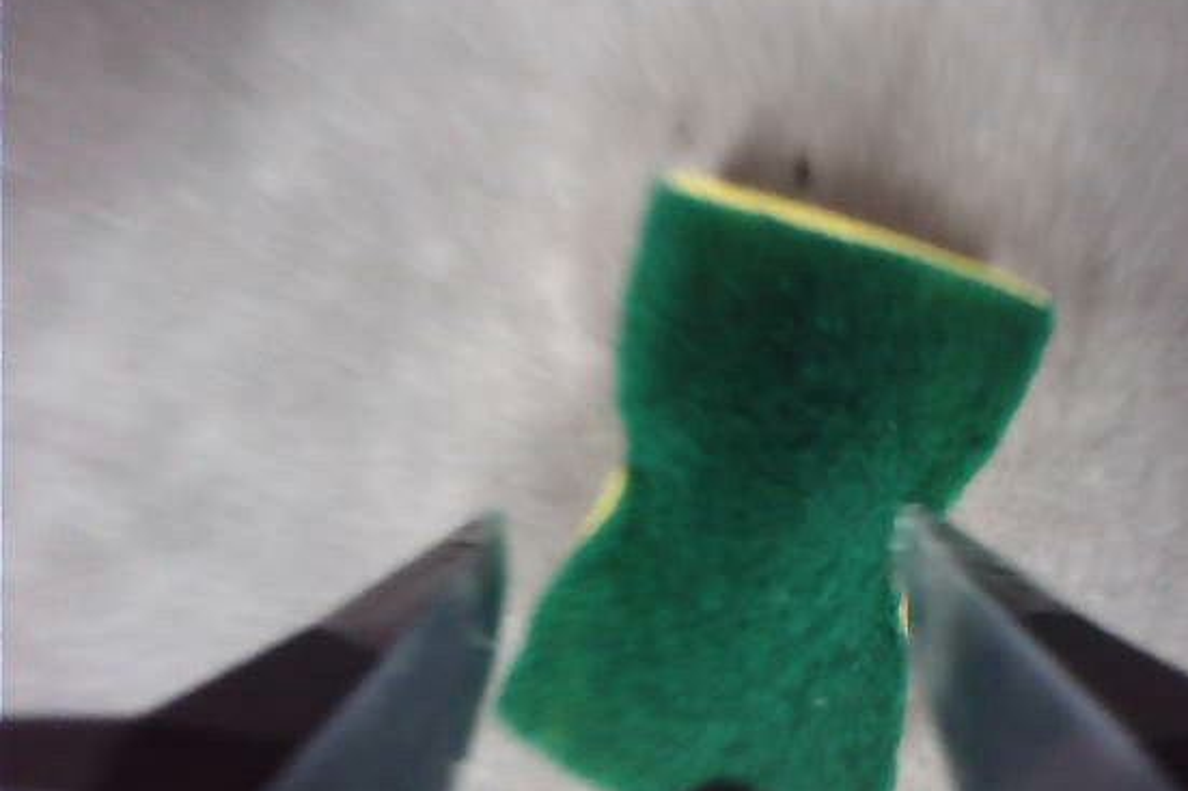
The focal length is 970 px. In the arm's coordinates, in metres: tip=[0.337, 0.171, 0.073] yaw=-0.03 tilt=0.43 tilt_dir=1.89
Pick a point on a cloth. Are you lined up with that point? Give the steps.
Cloth: at (785, 505)
Spot straight below the gripper: (725, 516)
Gap right in the image ≈ 0.009 m
Gap up in the image ≈ 0.002 m
Image right, in the arm's axes = (cos(yaw), sin(yaw)) = (cos(-0.03), sin(-0.03)) = (1.000, -0.030)
Image up, in the arm's axes = (-sin(yaw), cos(yaw)) = (0.030, 1.000)
Move = gap right × image right + gap up × image up = 0.009 × (1.000, -0.030) + 0.002 × (0.030, 1.000) = (0.009, 0.002) m
Goal = tip + move = (0.337, 0.171) + (0.009, 0.002) = (0.346, 0.173) m
Length of the move = √(0.009² + 0.002²) = 0.009 m
Lined up (within 0.02 m)? 0.009 < 0.02, so yes
